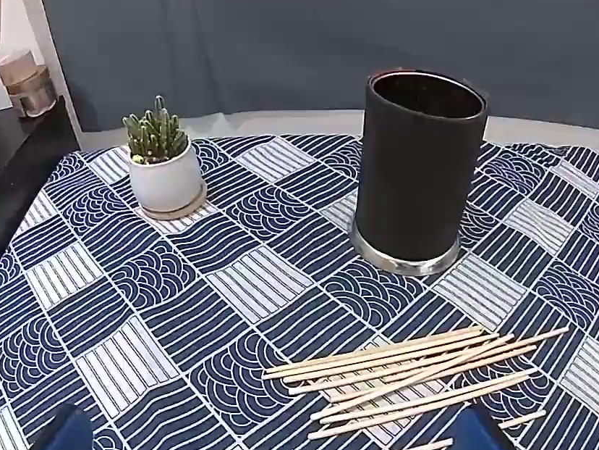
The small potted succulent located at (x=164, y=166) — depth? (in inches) 17.1 inches.
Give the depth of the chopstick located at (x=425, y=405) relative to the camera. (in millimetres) 319 millimetres.
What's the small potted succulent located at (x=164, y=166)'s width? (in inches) 2.7 inches.
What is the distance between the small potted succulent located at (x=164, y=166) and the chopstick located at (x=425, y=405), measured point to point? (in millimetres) 332 millimetres.
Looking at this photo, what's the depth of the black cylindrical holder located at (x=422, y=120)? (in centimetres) 30.4 centimetres.
